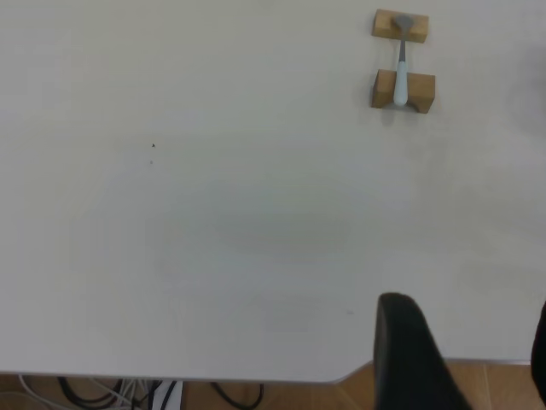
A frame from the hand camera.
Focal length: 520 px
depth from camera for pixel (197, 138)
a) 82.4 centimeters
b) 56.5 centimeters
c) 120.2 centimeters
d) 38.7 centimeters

b)

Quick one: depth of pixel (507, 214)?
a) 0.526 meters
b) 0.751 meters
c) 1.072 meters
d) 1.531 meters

a)

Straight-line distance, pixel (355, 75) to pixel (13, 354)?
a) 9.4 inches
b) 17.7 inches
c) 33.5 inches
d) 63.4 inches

b)

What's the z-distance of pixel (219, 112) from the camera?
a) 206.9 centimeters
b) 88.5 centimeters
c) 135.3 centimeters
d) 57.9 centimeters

d)

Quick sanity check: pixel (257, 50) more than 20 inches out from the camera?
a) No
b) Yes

b)

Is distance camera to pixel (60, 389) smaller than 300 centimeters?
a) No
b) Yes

b)

